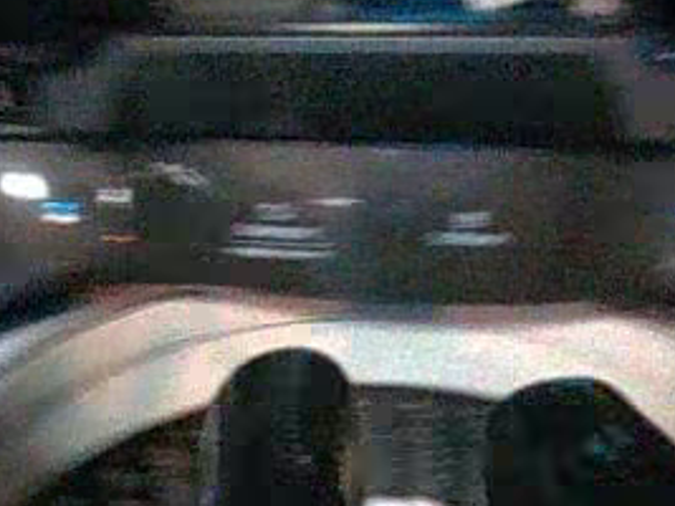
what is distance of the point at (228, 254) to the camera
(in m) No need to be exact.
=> 0.50 metres.
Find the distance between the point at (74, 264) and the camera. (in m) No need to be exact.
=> 0.51 metres.
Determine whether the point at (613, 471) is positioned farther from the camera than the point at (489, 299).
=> No.
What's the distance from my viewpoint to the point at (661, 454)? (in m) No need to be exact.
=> 0.08 metres.
